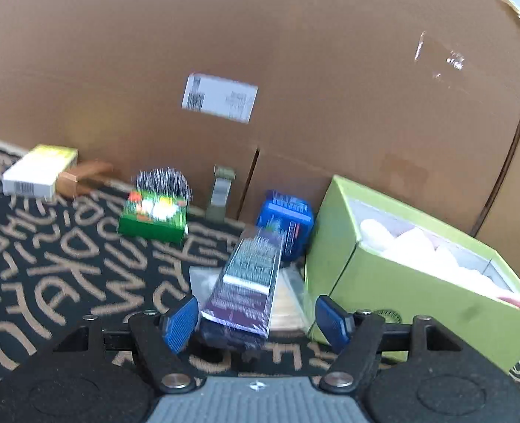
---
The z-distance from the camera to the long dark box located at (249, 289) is 5.9 inches.
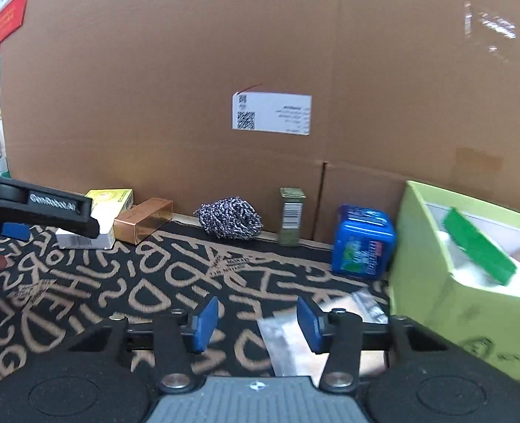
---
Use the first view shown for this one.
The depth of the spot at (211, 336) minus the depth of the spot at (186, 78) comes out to -6.2 inches.
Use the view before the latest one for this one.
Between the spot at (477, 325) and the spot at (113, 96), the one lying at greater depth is the spot at (113, 96).
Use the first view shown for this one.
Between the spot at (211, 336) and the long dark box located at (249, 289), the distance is 1.4 inches.
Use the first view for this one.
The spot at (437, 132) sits 10.9 inches from the camera.
